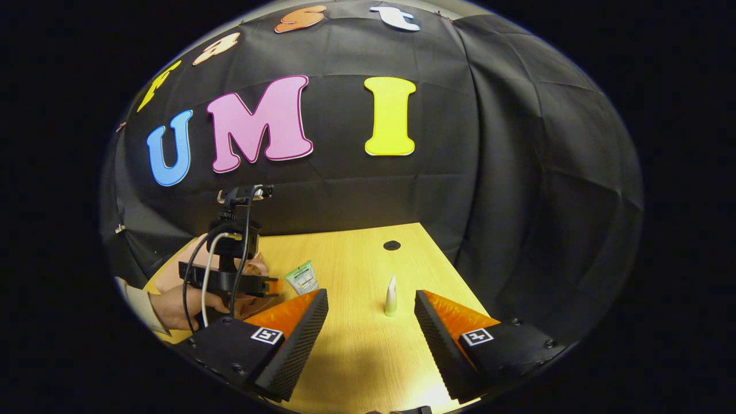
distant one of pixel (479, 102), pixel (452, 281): pixel (479, 102)
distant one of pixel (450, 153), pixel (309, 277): pixel (450, 153)
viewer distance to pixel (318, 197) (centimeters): 59.5
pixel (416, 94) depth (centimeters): 48.3
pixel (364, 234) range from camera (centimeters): 66.5
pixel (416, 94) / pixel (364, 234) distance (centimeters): 58.8
